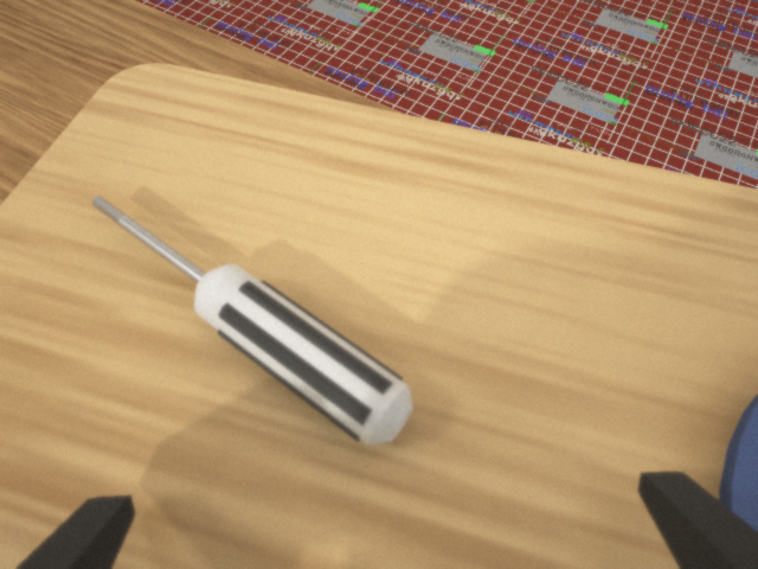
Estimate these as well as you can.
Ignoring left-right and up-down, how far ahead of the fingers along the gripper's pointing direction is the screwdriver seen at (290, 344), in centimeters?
1.7 centimeters

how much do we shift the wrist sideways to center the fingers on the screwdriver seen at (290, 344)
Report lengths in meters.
Left 0.018 meters

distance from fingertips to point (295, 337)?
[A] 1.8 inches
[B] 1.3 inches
[B]

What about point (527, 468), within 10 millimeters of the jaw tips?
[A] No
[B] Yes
[A]

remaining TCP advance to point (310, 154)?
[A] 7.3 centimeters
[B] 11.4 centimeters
[A]

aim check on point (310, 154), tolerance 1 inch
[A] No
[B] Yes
[A]

